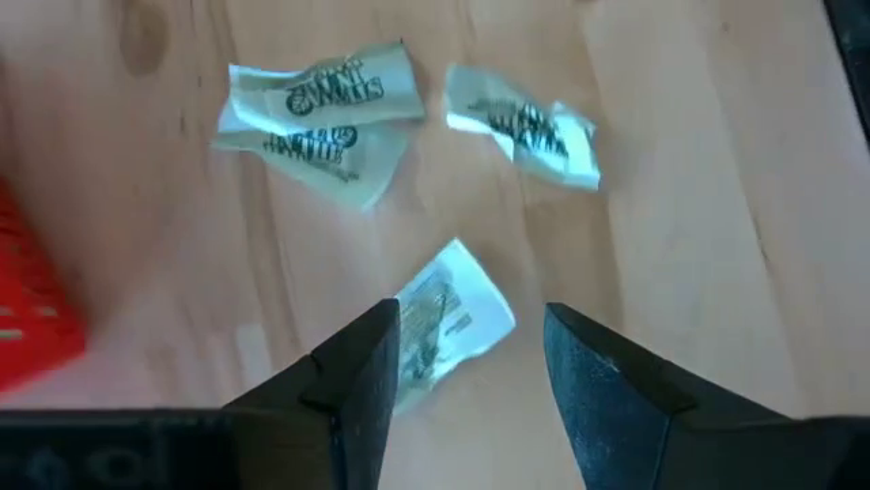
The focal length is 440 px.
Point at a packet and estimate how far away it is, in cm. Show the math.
Position in the image: (545, 140)
Endpoints: (446, 94), (595, 159)
Span in the image = √((595 - 446)² + (159 - 94)²) = 163 px
Physical span ≈ 5.6 cm
Distance = focal length × physical span / span in the image = 440 × 5.6 / 163 = 15.1 cm
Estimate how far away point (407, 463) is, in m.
0.145
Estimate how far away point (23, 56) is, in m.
0.150
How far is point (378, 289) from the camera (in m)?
0.149
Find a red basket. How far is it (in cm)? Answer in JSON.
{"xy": [41, 324], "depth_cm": 12.4}
